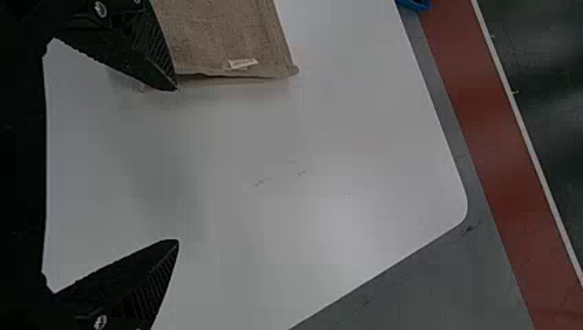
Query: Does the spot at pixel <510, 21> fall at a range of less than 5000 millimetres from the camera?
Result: Yes.
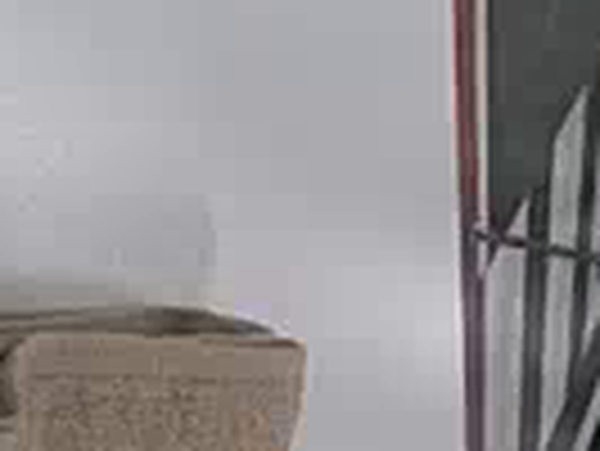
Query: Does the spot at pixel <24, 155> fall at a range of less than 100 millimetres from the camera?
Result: No.
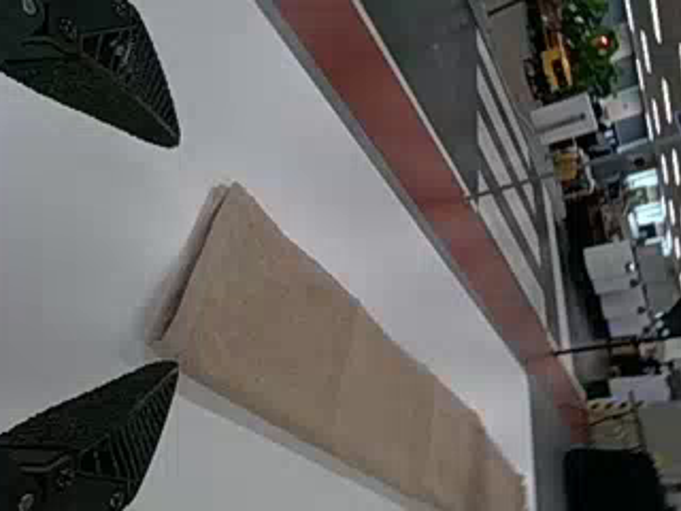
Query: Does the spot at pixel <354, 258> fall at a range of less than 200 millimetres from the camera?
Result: No.
